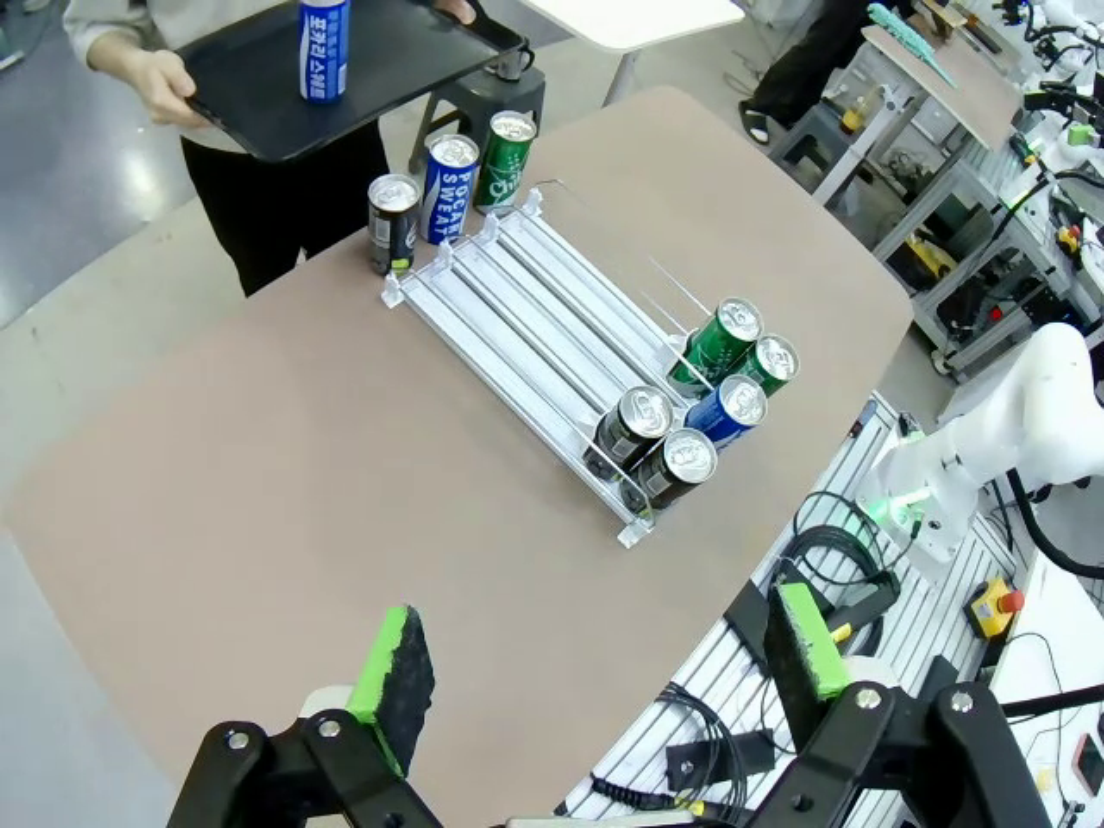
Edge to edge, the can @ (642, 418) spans 1.9 inches.
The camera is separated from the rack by 27.7 inches.
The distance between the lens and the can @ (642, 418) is 21.2 inches.
